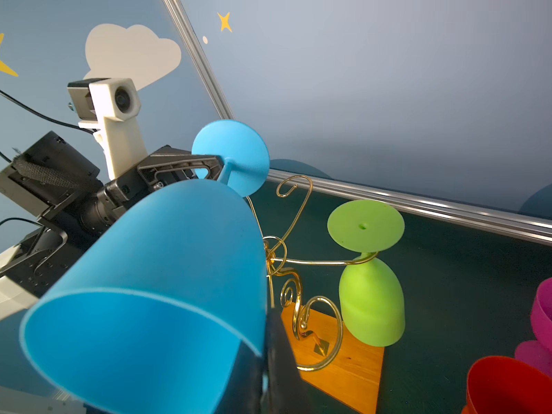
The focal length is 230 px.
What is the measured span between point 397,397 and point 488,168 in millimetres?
425

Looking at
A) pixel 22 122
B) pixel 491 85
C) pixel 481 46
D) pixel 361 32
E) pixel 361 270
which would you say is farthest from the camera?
pixel 22 122

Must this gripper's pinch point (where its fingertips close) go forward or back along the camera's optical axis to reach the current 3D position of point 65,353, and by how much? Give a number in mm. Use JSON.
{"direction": "back", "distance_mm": 17}

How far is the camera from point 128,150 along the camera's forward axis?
0.213 meters

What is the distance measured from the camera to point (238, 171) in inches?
8.69

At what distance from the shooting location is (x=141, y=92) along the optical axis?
0.640 m

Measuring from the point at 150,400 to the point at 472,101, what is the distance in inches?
22.09

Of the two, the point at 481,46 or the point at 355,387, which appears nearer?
the point at 481,46

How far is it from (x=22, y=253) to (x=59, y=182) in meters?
0.108

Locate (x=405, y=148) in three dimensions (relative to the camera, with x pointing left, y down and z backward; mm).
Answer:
(-293, -127, -546)

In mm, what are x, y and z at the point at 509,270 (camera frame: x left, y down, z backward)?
(-445, 113, -491)

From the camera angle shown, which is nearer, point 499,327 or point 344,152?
point 499,327

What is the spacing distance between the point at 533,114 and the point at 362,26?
30.4 centimetres

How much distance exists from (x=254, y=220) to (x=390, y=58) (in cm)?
48.0

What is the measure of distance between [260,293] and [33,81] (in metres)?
0.742

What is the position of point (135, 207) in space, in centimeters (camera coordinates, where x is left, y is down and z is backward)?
(5.9, 0.0, -9.2)

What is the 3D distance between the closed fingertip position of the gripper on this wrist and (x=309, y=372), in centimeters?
45.6

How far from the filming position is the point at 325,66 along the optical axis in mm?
519

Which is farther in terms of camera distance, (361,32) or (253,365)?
(361,32)

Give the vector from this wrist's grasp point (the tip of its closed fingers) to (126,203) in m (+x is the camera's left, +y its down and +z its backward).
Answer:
(0.135, -0.047, -0.115)

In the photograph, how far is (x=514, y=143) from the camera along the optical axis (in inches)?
16.77

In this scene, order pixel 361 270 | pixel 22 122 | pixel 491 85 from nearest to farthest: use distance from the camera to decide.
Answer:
1. pixel 361 270
2. pixel 491 85
3. pixel 22 122

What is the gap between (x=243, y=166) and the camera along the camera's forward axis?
218 millimetres

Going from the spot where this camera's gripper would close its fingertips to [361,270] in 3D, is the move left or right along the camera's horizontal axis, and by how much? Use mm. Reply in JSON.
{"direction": "right", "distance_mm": 110}

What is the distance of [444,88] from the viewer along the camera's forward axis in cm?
42.4

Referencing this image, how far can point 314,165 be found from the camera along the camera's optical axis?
0.766 m

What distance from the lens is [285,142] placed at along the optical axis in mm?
772
